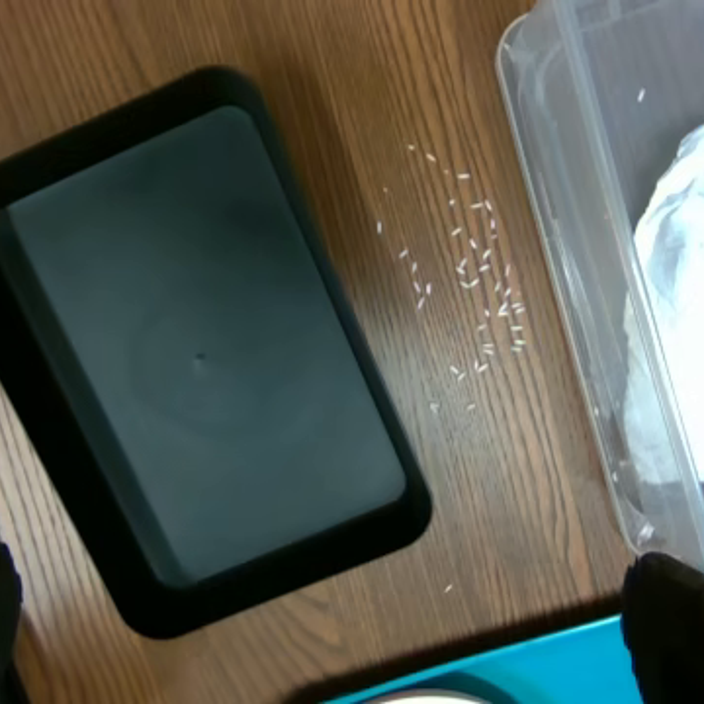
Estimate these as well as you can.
The gripper needs to line up with the black tray at pixel (141, 276); what side-to-side move does that take? Answer in a sentence.
The sideways correction needed to align the end effector with the black tray at pixel (141, 276) is 4.1 inches left.
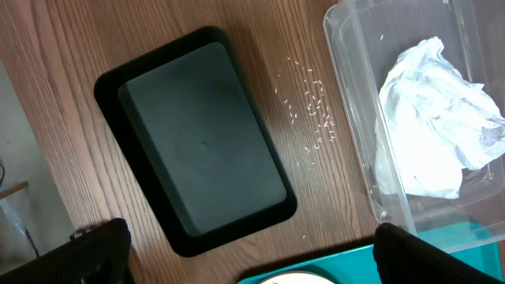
The gripper needs to line up with the black tray at pixel (174, 99); what side-to-side move does that take? Answer in a sentence.
The sideways correction needed to align the end effector with the black tray at pixel (174, 99) is 4.4 inches left.
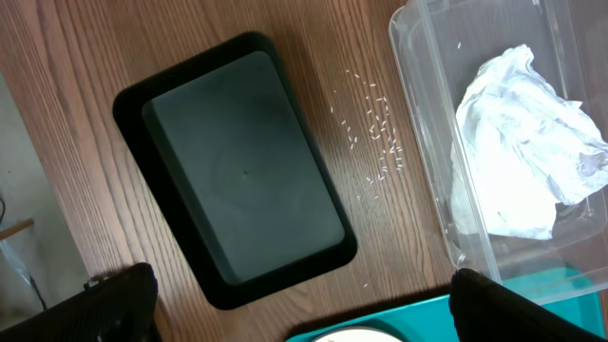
The gripper needs to line up with the black tray at pixel (210, 120); what side-to-side move does that take? Answer in a sentence.
The sideways correction needed to align the end effector with the black tray at pixel (210, 120) is 4.4 inches left.
